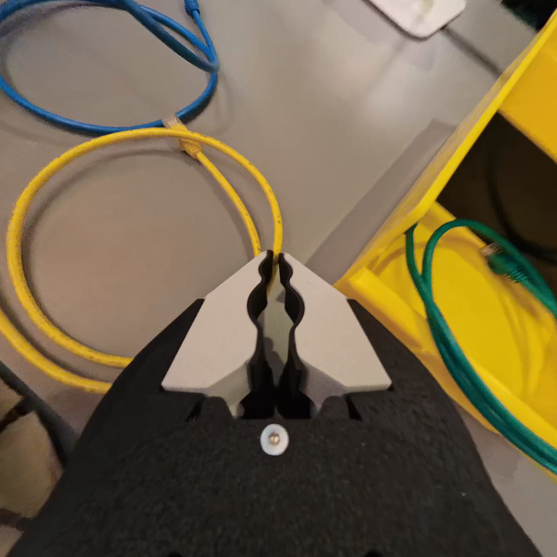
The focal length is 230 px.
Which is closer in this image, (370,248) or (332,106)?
(370,248)

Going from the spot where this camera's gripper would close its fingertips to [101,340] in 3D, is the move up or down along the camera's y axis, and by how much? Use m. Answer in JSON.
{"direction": "down", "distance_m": 0.054}

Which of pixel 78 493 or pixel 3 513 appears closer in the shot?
pixel 78 493

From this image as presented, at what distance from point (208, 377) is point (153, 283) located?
12.0 centimetres

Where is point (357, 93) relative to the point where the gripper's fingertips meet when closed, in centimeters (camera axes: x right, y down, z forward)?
(8.8, -18.8, 10.4)

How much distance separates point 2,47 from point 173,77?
0.129 meters

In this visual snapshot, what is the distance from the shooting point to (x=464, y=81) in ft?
0.991

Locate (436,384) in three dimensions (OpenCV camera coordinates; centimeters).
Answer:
(4.3, 2.9, 6.4)

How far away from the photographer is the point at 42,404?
0.625 ft

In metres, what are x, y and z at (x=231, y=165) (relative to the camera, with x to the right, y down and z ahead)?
(-0.040, -0.097, 0.201)

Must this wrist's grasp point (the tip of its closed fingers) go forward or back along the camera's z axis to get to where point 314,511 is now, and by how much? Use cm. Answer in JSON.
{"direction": "back", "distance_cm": 11.2}

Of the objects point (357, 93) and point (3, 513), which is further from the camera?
point (357, 93)

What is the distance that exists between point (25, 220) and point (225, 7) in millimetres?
293

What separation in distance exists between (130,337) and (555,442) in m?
0.260

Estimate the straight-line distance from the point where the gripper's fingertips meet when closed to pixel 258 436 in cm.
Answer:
11.3

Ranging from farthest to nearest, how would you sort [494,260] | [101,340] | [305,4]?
1. [305,4]
2. [494,260]
3. [101,340]

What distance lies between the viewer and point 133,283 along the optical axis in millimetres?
160

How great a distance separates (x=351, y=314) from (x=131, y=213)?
17.2 cm

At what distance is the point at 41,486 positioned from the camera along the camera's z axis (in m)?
0.174

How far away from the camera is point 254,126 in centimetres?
21.7

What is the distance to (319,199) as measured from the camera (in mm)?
209

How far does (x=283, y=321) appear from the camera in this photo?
173mm

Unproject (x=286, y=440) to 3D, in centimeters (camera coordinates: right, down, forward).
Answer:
(0.2, 3.5, 5.0)

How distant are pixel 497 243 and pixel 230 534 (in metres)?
0.267

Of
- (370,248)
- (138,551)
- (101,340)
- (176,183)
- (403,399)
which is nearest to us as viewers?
(138,551)

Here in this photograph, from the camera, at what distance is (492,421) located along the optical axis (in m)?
0.120

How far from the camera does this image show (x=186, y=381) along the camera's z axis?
0.065m
